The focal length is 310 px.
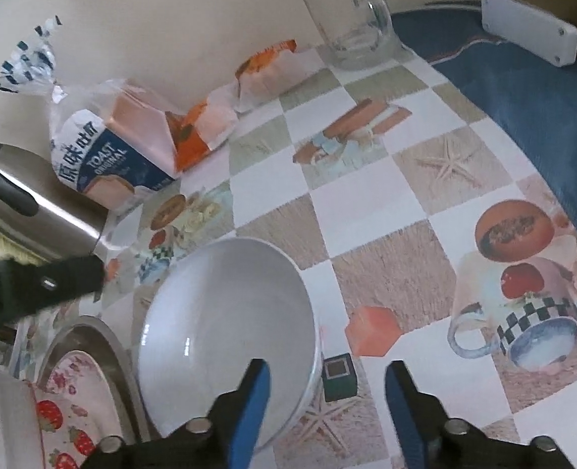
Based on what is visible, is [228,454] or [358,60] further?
[358,60]

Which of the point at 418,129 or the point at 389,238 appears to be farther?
the point at 418,129

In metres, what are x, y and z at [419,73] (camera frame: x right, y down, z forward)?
(0.118, -0.161, 0.251)

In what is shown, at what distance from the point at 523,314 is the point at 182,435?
161mm

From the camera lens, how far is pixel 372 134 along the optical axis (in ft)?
0.763

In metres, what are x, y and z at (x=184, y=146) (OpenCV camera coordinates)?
(-0.114, -0.098, 0.319)

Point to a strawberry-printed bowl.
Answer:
(23,438)

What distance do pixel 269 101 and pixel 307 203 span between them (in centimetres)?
17.2

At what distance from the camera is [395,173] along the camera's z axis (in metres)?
0.204

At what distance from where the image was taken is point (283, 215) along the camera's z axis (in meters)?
0.232

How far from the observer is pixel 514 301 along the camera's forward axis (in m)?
0.128

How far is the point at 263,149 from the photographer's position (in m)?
0.286

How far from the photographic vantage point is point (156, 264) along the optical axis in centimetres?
28.2

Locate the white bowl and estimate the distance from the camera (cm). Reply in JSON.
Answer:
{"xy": [225, 332], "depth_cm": 17.7}

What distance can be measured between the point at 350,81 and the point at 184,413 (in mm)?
316

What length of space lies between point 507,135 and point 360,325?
172 millimetres

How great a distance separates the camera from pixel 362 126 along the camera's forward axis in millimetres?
242

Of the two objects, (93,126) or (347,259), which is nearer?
(347,259)

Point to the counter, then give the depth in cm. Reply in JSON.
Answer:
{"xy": [369, 262], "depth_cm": 18.0}

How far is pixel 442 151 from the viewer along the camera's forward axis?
0.194 m
